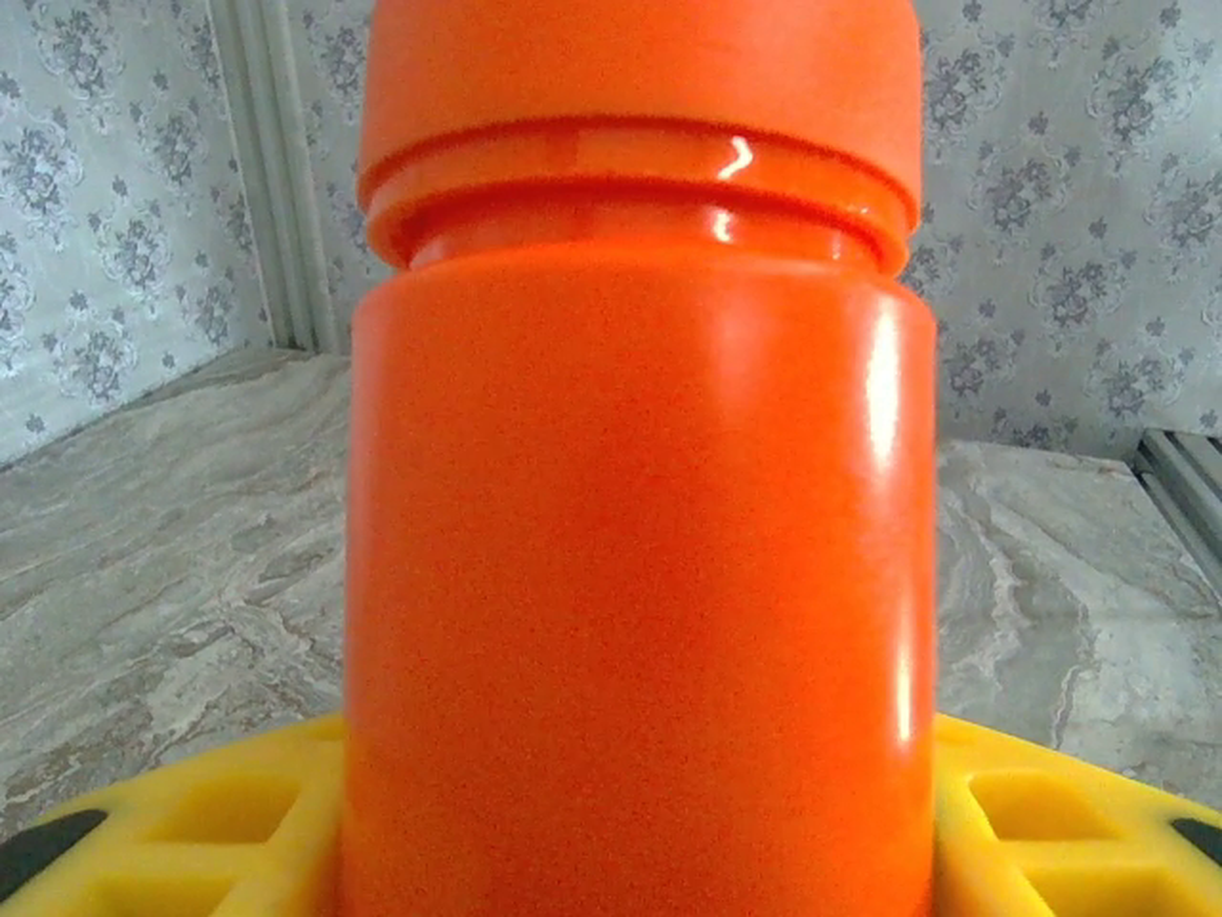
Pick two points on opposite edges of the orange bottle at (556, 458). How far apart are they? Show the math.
Real size: about 4.5 cm
Edge pixels: (352, 458), (932, 458)
Size in the image = 932 - 352 = 580 px
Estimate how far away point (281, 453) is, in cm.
49.1
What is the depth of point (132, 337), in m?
0.548
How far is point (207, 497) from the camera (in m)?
0.441
